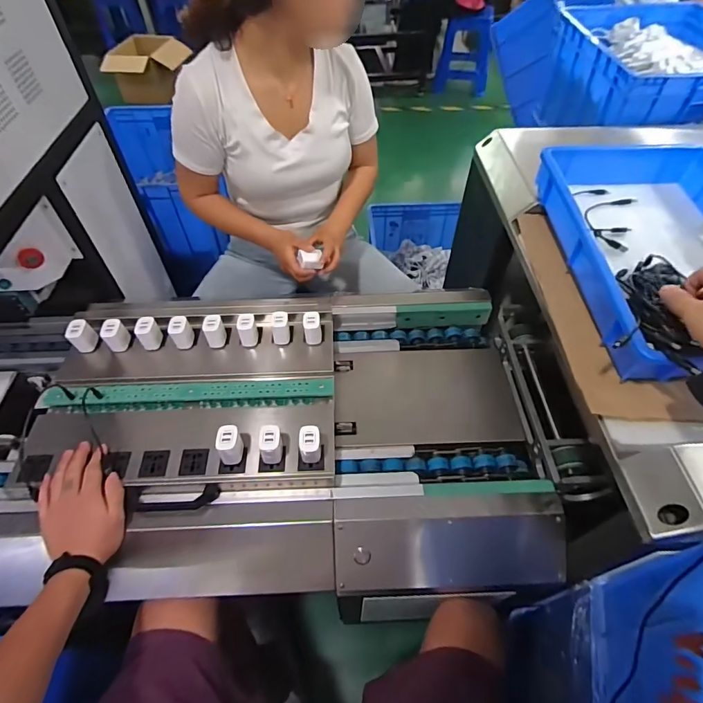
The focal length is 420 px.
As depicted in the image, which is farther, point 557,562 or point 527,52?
point 527,52

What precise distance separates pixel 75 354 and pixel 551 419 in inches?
34.09

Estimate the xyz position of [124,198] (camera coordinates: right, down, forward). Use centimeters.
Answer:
(-55.2, -37.2, 101.2)

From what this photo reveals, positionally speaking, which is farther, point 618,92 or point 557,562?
point 618,92

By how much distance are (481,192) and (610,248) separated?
329 millimetres

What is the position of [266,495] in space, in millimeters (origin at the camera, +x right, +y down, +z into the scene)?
(-131, 223, 646)

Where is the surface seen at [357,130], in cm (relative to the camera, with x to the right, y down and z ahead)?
(1.3, -47.8, 90.2)

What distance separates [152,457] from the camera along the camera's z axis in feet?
2.123

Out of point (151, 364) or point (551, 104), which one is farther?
point (551, 104)

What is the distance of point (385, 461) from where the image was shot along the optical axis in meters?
0.686

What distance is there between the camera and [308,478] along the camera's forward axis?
2.072 ft

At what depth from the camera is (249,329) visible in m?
0.746

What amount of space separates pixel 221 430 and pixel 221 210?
497 millimetres

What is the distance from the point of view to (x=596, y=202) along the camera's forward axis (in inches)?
28.01

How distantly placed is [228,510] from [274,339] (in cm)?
29.3

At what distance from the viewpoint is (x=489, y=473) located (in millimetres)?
677

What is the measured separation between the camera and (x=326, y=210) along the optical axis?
995 millimetres

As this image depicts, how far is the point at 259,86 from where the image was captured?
746mm

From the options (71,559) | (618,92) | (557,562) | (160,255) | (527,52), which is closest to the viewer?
(71,559)

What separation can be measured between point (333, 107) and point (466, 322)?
507mm

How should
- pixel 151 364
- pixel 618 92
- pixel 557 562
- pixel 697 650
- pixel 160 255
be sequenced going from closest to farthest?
pixel 697 650 → pixel 557 562 → pixel 151 364 → pixel 618 92 → pixel 160 255

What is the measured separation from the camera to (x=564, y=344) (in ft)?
1.891

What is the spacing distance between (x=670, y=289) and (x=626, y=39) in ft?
3.672
